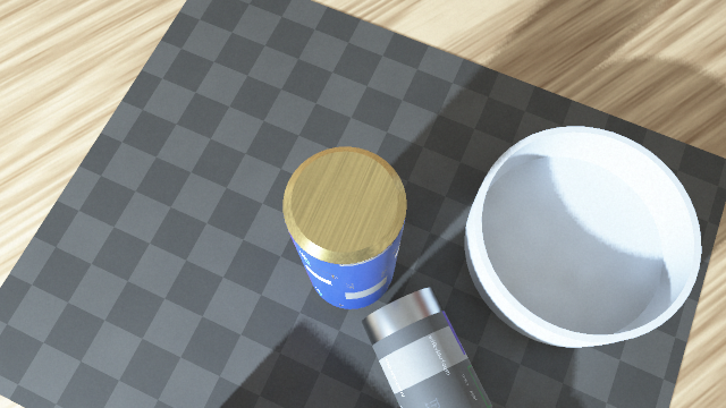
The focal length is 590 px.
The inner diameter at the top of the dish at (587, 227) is 12.0 cm.
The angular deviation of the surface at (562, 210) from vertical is 90 deg.
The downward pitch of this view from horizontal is 72 deg.
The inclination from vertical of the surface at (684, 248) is 1 deg.
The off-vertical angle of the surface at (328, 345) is 90 deg.
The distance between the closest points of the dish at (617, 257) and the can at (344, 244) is 4.5 cm.
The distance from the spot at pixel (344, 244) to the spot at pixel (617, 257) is 20.9 cm.
